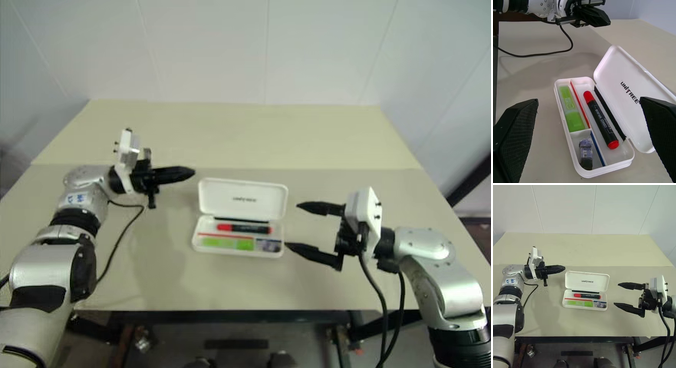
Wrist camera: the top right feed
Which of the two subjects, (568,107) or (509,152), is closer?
(509,152)

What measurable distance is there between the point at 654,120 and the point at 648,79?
0.156 metres

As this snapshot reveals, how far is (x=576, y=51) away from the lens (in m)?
0.456

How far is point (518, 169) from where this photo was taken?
0.068 metres

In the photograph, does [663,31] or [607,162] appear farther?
[663,31]

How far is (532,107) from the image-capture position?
9.0 cm

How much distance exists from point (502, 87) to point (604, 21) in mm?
248

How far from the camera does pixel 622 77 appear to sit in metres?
0.271

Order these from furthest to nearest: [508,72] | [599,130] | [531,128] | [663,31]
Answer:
[663,31] → [508,72] → [599,130] → [531,128]

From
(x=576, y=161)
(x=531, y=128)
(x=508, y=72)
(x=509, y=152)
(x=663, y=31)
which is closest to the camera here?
(x=509, y=152)

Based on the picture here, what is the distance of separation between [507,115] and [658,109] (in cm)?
7.8

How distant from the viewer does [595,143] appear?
9.04 inches

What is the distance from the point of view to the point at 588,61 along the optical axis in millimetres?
420

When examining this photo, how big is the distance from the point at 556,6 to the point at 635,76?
232 millimetres

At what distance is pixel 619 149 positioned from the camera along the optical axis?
0.233 m

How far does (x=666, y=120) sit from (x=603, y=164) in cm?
15.9

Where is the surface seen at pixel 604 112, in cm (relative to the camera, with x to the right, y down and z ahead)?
(3.8, 3.9, 28.6)

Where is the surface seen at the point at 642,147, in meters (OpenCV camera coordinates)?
(0.082, 0.079, 0.214)

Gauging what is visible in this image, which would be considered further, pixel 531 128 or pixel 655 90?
pixel 655 90

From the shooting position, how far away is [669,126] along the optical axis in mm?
72

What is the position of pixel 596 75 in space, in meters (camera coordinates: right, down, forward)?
(0.026, -0.034, 0.327)

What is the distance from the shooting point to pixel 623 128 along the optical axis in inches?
9.67

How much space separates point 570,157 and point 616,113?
0.108 metres
